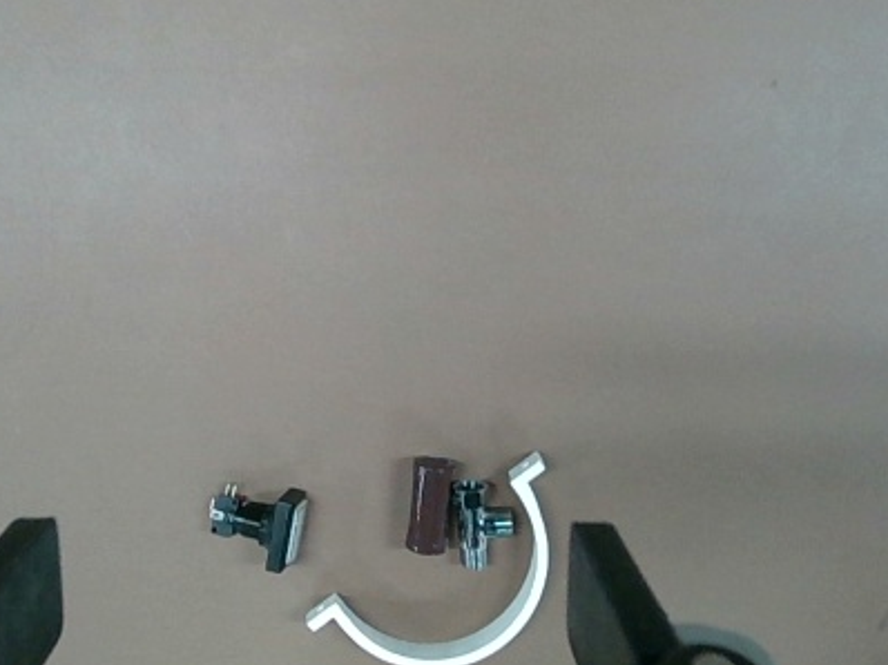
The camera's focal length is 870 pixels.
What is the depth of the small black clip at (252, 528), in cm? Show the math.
Real size ≈ 6.4 cm
Opposite edges: (211, 525), (302, 532)
Size in the image = √((302 − 211)² + (532 − 525)²) = 91 px
Depth = focal length × real size / size in the image = 870 × 6.4 / 91 = 61.2 cm
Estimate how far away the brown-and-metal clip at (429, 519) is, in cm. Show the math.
Real size ≈ 6.5 cm
Opposite edges: (427, 555), (434, 459)
Size in the image = √((434 − 427)² + (555 − 459)²) = 96 px
Depth = focal length × real size / size in the image = 870 × 6.5 / 96 = 58.9 cm
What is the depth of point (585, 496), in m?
0.607
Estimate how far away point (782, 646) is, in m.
0.605
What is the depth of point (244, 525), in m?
0.597
